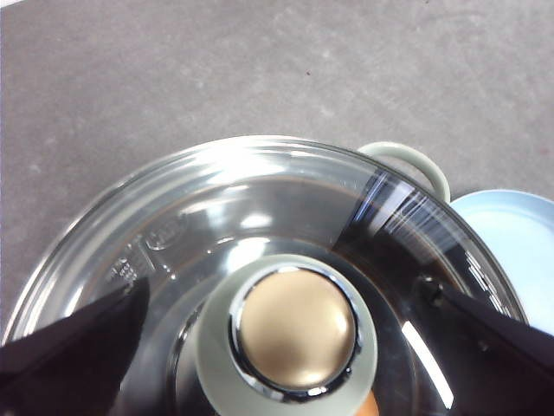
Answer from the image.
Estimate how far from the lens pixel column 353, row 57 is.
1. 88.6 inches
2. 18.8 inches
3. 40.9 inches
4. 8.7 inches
2
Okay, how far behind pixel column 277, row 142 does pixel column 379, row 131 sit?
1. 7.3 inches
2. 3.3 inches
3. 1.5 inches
1
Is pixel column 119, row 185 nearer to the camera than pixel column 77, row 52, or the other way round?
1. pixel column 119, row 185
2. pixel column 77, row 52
1
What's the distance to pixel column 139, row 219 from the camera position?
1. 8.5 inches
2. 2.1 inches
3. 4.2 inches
1
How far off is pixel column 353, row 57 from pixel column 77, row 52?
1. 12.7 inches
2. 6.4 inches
1
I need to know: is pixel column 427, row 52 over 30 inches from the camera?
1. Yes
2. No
2
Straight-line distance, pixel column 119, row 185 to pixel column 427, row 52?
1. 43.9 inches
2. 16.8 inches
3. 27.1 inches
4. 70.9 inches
2
